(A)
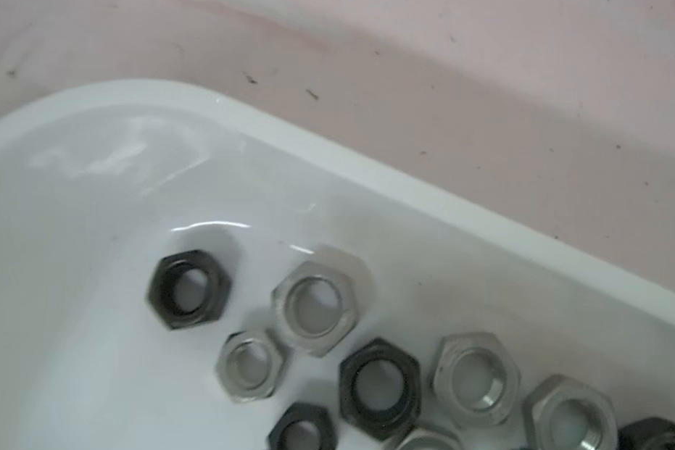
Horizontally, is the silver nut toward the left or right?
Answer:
right
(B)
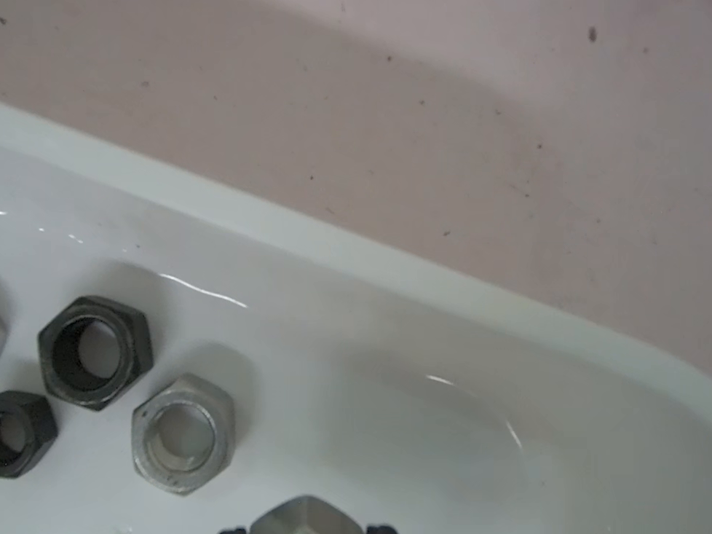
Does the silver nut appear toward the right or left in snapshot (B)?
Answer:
left
